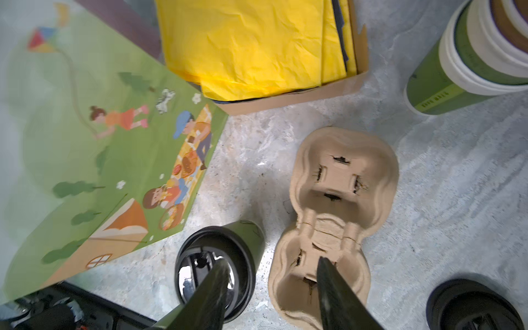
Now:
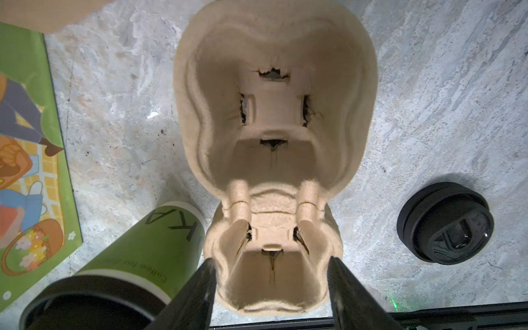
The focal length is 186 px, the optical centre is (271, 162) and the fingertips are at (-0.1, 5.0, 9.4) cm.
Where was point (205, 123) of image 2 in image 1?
[305, 172]
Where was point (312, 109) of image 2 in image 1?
[361, 183]
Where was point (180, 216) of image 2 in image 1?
[257, 229]
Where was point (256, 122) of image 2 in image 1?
[325, 182]
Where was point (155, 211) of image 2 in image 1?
[242, 220]
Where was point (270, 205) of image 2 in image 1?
[327, 228]
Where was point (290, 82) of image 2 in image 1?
[350, 166]
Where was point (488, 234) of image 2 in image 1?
out of view
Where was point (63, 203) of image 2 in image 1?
[190, 198]
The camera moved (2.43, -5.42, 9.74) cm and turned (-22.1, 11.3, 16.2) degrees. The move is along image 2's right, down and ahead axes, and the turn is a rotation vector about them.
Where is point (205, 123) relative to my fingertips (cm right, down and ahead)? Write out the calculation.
In image 1: (305, 172)
Lens distortion: small
Without the rotation = (305, 172) rotated by (22.1, -11.3, -16.2) degrees = (260, 94)
Parallax in x = 260 - 205 = 55 px
Pixels from centre = 260 - 271 = -11 px
Depth = (focal length · move right - pixels from centre · move ahead) / parallax = (186 · 2.43 - (-11) · 9.74) / 55 = (451.98 - (-107.14)) / 55 = 559.12 / 55 = 10.2 cm
Right of the camera = (x - centre x) · depth / focal length = (205 - 271) · 10.2 / 186 = -3.6 cm
Down from the camera = (y - centre y) · depth / focal length = (123 - 162) · 10.2 / 186 = -2.1 cm
From the fingertips = (right, down, depth) - fingertips = (-3.6, -2.1, 10.2) - (-0.1, 5.0, 9.4) = (-3.5, -7.1, 0.8) cm
If I closed now, would that point be between the fingertips? no
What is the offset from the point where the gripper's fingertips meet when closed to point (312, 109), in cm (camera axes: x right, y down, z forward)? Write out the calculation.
In image 1: (361, 183)
Lens distortion: small, but non-square pixels can throw off triangulation
Depth ≈ 13.3 cm
Right of the camera ≈ 2.9 cm
Down from the camera ≈ -3.6 cm
From the fingertips = (right, down, depth) - fingertips = (2.9, -3.6, 13.3) - (-0.1, 5.0, 9.4) = (3.0, -8.6, 3.9) cm
If I closed now, would that point be between the fingertips? no
